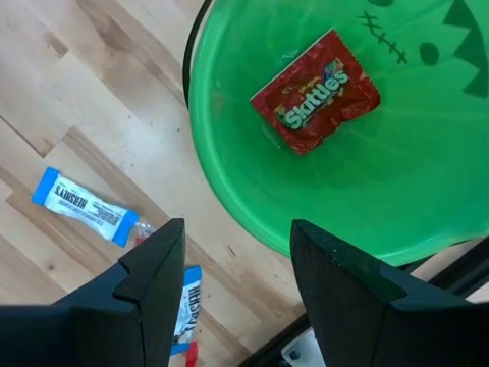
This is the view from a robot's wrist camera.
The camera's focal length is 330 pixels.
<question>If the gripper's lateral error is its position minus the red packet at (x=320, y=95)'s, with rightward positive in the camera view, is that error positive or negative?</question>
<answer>negative</answer>
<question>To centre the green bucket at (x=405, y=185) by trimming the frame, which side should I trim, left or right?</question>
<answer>left</answer>
